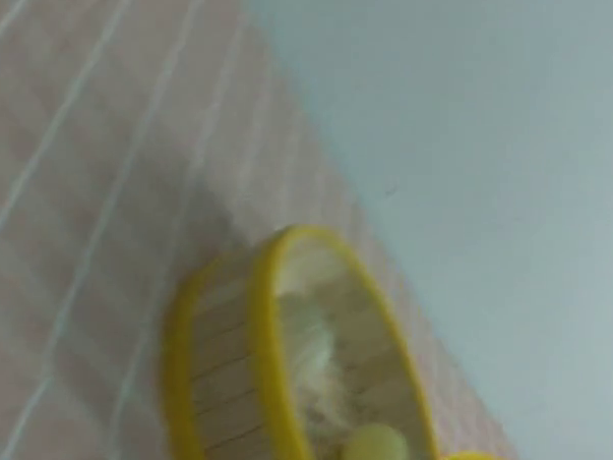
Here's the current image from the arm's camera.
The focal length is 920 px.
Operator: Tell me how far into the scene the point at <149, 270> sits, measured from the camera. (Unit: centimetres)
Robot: 50.6 centimetres
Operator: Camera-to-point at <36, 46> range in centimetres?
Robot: 48.5 centimetres
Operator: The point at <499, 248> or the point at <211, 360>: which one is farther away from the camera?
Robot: the point at <499, 248>
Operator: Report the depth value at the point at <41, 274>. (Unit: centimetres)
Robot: 42.0 centimetres
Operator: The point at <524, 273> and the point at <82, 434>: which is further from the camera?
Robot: the point at <524, 273>
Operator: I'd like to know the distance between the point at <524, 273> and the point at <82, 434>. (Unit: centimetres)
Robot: 60.7 centimetres
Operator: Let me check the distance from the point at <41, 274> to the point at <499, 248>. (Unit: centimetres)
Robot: 57.7 centimetres
